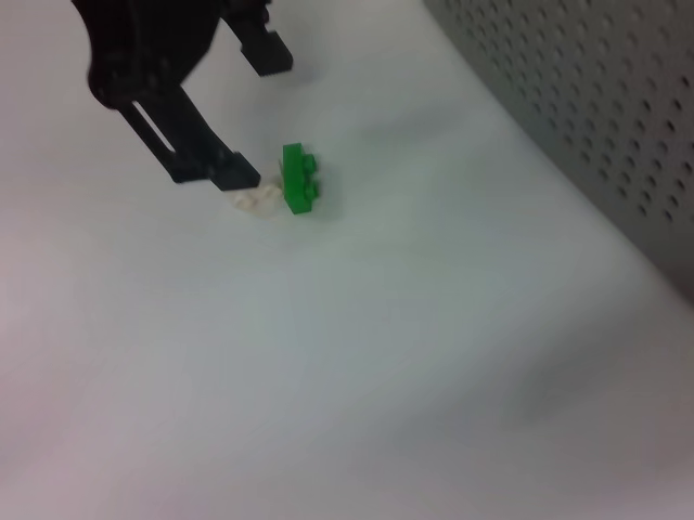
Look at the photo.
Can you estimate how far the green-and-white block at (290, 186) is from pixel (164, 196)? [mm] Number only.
80

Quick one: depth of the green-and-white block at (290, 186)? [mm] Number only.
313

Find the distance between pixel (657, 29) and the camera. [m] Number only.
0.175

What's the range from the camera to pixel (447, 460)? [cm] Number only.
25.9

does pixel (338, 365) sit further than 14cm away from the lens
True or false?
true

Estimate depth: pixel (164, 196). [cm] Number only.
35.0

